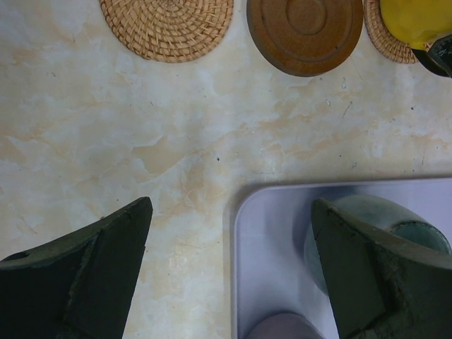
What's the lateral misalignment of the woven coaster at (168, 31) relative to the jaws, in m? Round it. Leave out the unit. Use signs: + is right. -0.05
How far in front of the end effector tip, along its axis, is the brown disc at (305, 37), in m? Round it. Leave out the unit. 0.17
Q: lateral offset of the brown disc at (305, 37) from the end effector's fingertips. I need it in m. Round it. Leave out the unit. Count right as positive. +0.06
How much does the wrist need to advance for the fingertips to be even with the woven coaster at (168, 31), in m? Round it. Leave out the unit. 0.15
